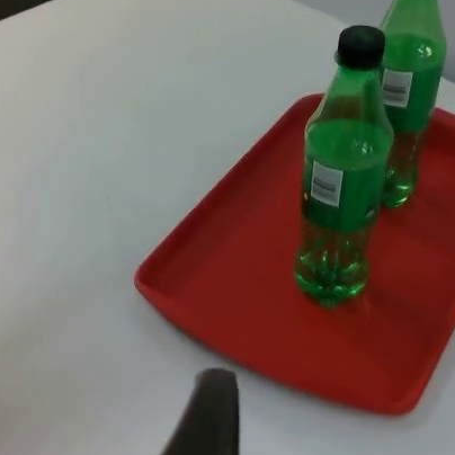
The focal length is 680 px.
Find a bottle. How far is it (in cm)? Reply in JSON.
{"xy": [348, 132], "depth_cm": 47.1}
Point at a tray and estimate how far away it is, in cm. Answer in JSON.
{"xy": [217, 278], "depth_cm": 60.8}
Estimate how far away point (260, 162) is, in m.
0.72
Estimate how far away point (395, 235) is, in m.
0.64
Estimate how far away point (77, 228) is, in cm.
66.0
